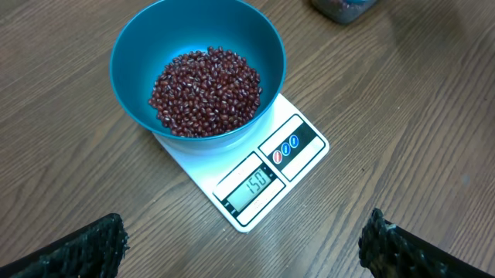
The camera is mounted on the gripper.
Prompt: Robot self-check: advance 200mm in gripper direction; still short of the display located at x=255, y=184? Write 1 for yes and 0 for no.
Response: 0

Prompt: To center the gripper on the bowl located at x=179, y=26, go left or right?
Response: left

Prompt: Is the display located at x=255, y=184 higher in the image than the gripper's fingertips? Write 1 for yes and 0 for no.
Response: 1

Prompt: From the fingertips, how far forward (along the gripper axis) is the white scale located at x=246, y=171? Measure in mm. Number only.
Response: 175

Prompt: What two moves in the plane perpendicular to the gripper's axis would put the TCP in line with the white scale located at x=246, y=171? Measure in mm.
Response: left: 2, down: 89

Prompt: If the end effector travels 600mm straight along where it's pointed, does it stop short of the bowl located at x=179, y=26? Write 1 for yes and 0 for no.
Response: 0

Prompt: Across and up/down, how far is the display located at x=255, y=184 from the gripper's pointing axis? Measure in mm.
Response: right: 8, down: 100

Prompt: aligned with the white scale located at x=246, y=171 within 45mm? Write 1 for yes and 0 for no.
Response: 0

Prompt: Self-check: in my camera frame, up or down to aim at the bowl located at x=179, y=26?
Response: up

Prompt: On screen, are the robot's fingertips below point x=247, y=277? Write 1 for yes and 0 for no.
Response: 0

